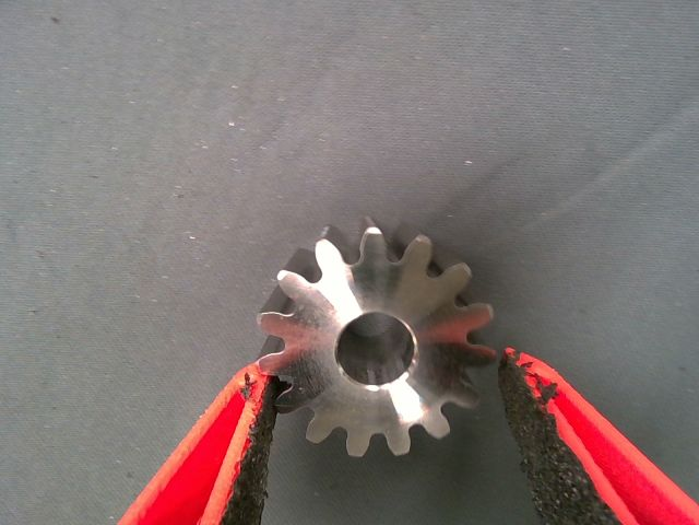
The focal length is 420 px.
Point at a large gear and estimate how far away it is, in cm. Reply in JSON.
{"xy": [367, 382], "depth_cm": 8.5}
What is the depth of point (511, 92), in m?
0.108
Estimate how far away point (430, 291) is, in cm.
8.1
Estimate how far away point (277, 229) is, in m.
0.113
